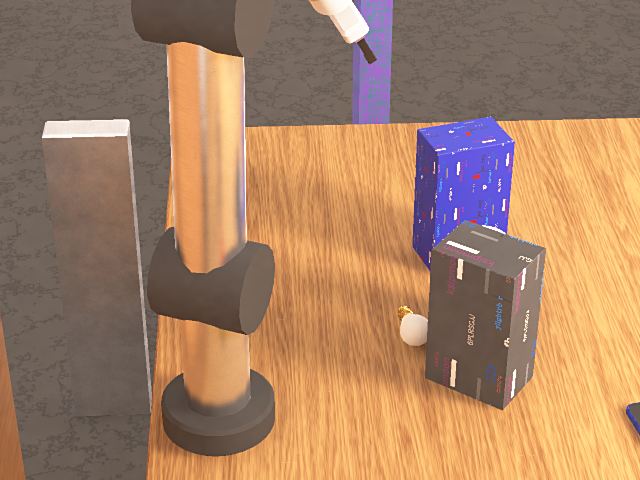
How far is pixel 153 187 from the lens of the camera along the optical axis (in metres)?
3.662

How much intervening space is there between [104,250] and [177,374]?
1.128 metres

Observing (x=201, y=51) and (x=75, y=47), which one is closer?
(x=201, y=51)

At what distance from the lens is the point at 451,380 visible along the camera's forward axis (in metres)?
1.568

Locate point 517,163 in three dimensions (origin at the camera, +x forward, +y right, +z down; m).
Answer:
(1.985, 0.273, -0.106)

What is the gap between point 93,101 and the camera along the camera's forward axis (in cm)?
405.2

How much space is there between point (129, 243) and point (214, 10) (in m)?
1.495

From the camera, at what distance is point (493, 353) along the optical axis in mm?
1514

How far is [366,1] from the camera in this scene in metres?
2.690

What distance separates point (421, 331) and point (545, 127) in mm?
566

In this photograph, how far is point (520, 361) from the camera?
1.542 metres

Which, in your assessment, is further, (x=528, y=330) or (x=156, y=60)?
(x=156, y=60)

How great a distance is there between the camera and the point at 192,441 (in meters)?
1.475

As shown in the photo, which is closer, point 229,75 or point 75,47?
point 229,75

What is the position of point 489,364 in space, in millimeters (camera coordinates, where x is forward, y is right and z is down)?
(1524, 180, 132)

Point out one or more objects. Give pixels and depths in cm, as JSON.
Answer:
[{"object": "box", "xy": [483, 313], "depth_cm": 149.6}]

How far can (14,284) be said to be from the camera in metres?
3.303

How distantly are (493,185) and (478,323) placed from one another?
263mm
